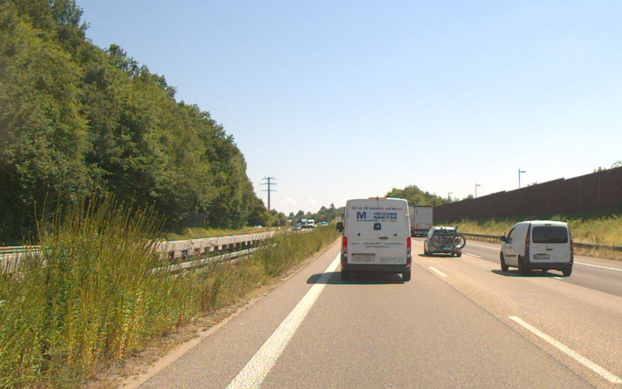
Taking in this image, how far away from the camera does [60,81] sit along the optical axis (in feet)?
211

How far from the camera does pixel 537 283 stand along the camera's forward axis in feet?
73.2

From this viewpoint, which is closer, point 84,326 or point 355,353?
point 84,326

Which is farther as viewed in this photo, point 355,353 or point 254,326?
point 254,326

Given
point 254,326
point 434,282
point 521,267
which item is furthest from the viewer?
point 521,267

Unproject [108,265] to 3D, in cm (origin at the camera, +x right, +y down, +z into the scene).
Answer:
(-232, 78, 947)

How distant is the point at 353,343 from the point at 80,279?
11.7 ft

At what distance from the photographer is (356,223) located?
21.2 metres

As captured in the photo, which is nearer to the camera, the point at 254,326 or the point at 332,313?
the point at 254,326

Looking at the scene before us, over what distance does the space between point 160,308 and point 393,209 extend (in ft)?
36.7

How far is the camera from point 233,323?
1298 centimetres

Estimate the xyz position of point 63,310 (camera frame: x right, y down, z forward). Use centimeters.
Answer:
(-272, 122, 913)

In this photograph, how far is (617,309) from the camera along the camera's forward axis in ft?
49.4

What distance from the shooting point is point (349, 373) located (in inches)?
335

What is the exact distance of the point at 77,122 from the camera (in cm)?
6331

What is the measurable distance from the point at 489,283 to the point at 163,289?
12794 millimetres

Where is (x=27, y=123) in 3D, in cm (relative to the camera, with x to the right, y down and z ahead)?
(-1845, -437, 5472)

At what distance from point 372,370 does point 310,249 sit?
33487 mm

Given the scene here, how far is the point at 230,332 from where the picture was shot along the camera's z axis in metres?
11.8

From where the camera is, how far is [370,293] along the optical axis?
1860cm

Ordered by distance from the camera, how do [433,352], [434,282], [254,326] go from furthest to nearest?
[434,282], [254,326], [433,352]

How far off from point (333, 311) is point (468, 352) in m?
5.10

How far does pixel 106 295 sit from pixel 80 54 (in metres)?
73.2
